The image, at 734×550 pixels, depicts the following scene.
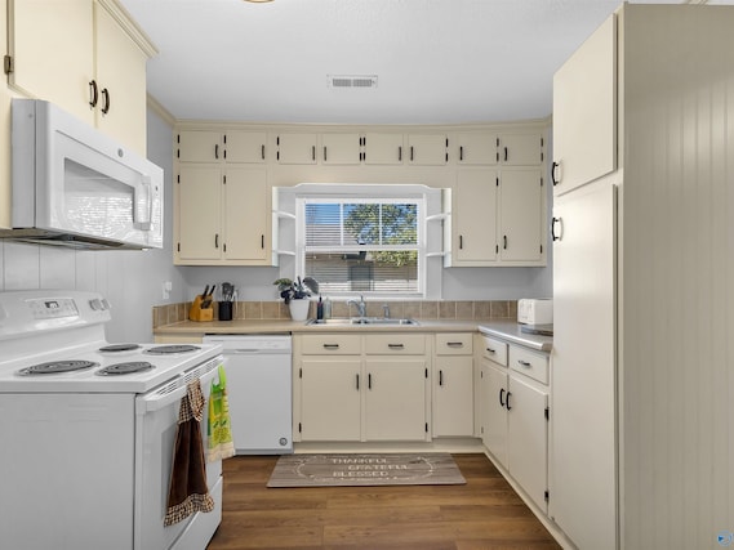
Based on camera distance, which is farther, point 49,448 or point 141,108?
point 141,108

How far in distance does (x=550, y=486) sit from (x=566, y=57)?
2284 mm

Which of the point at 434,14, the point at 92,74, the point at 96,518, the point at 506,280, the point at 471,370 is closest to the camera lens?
the point at 96,518

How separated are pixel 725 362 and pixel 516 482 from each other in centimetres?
144

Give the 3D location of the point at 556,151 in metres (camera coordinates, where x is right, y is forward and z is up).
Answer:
(0.88, 2.11, 0.57)

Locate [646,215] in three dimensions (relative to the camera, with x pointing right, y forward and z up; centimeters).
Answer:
(98, 159, 21)

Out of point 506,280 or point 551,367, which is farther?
point 506,280

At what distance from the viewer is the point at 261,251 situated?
355 cm

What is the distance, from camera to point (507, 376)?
272 cm

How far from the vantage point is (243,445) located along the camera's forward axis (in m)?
3.13

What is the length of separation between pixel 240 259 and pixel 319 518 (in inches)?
77.9

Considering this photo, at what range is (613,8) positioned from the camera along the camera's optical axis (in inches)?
82.9

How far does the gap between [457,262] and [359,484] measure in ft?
5.97

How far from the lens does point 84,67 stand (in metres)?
1.75

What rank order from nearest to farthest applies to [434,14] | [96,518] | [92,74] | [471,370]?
[96,518], [92,74], [434,14], [471,370]

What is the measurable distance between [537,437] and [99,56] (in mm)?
2696

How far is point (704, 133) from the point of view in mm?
1584

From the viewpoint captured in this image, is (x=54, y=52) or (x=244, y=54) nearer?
(x=54, y=52)

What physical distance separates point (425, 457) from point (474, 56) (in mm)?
2593

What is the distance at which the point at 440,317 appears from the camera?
3.82m

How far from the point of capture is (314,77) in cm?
277

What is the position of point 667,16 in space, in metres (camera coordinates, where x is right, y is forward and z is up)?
(1.05, 1.60, 0.91)

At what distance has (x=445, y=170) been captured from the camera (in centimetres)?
364
